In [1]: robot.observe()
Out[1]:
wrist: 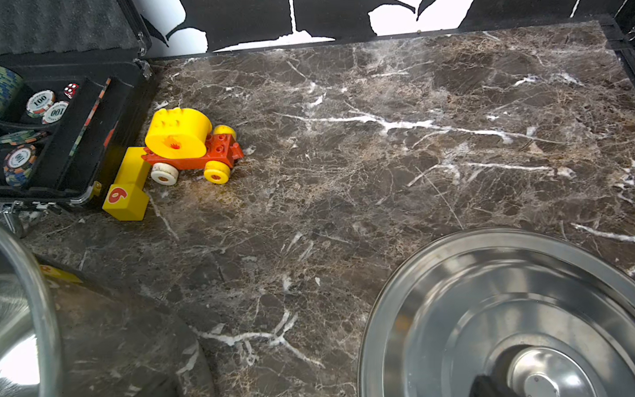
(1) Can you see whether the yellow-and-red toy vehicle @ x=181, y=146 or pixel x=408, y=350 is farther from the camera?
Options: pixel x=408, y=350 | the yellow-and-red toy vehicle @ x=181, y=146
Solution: the yellow-and-red toy vehicle @ x=181, y=146
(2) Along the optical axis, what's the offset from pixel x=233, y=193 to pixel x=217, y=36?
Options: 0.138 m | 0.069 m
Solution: 0.138 m
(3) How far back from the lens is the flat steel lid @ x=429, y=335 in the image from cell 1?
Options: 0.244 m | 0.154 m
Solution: 0.244 m
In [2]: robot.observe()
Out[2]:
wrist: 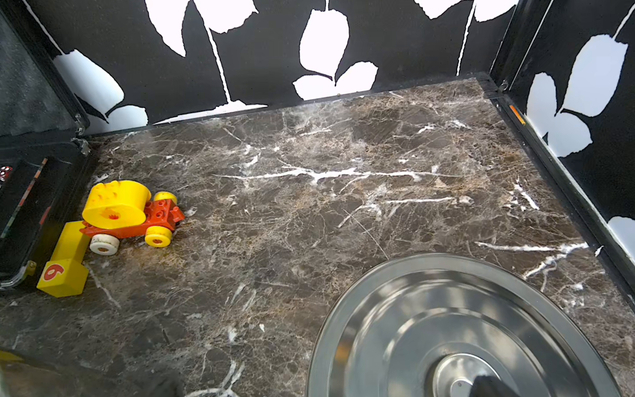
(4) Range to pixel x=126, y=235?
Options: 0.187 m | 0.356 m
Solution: 0.356 m
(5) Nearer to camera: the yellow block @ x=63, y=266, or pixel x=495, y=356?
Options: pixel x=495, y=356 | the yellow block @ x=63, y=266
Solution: pixel x=495, y=356
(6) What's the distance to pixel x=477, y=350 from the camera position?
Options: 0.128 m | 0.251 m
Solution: 0.251 m
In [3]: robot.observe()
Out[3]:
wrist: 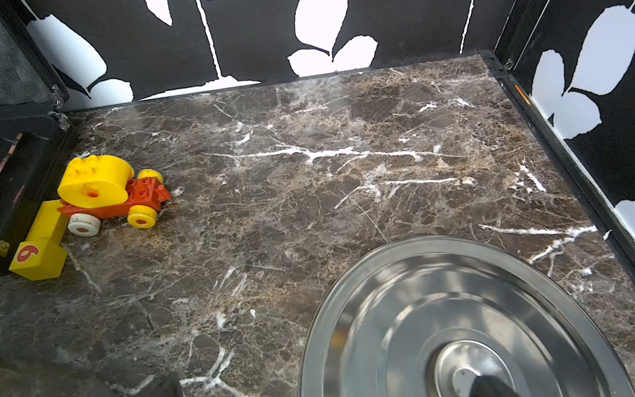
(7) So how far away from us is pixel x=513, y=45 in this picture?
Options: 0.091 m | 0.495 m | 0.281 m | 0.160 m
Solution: 0.495 m
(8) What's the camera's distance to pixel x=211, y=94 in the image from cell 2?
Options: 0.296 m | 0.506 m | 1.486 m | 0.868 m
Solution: 0.506 m
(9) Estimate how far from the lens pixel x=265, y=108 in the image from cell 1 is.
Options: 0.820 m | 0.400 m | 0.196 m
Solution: 0.400 m
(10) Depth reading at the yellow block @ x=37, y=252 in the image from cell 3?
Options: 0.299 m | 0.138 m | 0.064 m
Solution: 0.299 m
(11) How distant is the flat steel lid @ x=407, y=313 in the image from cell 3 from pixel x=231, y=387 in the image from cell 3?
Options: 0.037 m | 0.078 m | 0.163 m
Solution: 0.163 m
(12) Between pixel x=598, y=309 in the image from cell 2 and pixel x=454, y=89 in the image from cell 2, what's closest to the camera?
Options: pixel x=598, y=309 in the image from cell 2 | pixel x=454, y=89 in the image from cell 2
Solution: pixel x=598, y=309 in the image from cell 2
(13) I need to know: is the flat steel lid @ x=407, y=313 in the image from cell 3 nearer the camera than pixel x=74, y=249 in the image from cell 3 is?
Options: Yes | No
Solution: Yes
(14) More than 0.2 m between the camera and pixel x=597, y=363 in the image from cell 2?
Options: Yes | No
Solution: Yes
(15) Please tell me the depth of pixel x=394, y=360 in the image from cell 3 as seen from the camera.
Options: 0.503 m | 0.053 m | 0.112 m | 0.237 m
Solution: 0.237 m
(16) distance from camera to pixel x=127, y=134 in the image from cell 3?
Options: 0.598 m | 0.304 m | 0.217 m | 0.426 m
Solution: 0.426 m
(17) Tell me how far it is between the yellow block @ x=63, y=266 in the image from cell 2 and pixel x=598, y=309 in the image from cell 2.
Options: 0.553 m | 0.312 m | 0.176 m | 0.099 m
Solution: 0.553 m
